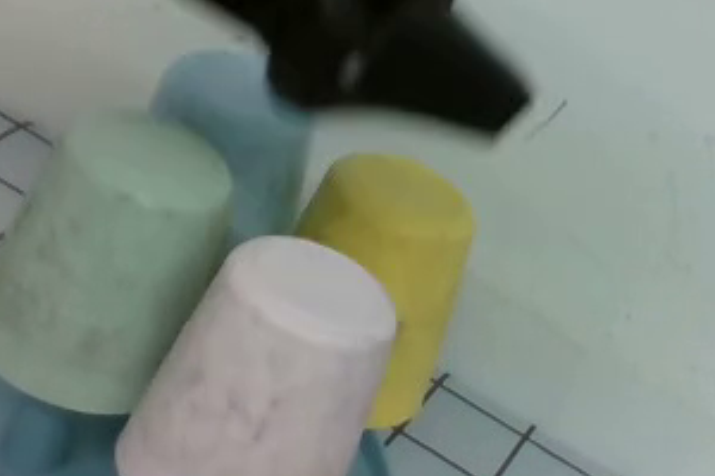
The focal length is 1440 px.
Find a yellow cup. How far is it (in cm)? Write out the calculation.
Position in the image: (380, 210)
Edges: (360, 154), (435, 360)
Size in pixels = sqrt((435 - 360)^2 + (360 - 154)^2) = 219 px
Actual size ≈ 7.2 cm
Distance from the camera = focal length * actual size / size in pixels = 1440 * 7.2 / 219 = 47.3 cm
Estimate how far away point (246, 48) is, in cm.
56.1
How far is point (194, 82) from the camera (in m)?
0.45
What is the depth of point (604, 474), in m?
0.58
